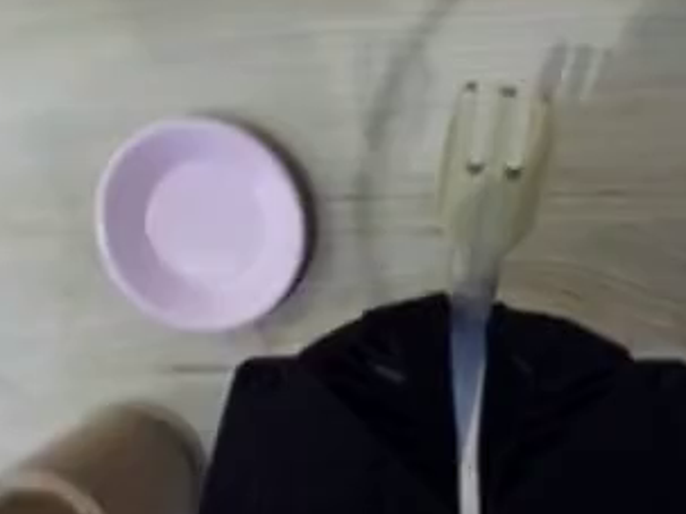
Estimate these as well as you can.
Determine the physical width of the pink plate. About 7.8 centimetres
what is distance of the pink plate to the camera About 30.4 centimetres
